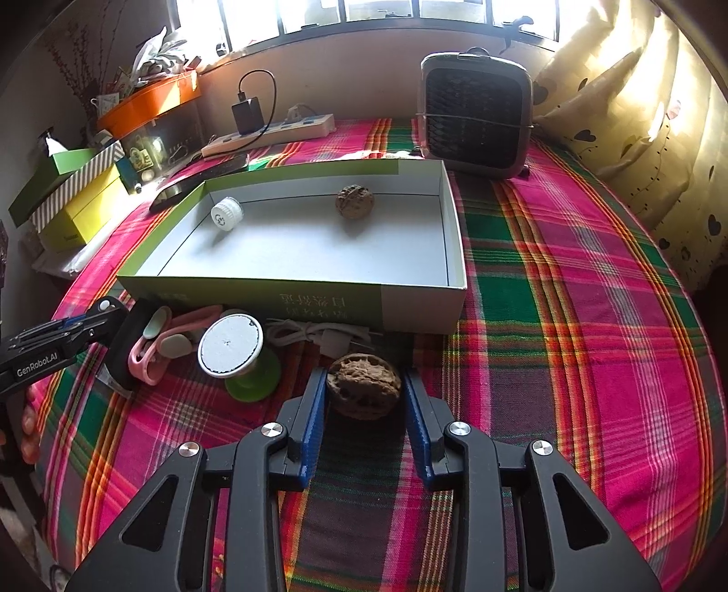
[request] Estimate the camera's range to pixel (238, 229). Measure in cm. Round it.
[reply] 23 cm
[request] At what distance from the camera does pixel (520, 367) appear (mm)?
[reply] 125 mm
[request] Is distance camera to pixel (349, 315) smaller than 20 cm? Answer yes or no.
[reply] yes
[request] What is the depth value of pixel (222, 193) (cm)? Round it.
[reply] 25 cm
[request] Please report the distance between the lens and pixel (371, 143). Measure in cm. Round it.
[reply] 35 cm
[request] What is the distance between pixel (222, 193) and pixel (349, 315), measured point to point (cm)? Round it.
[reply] 22 cm
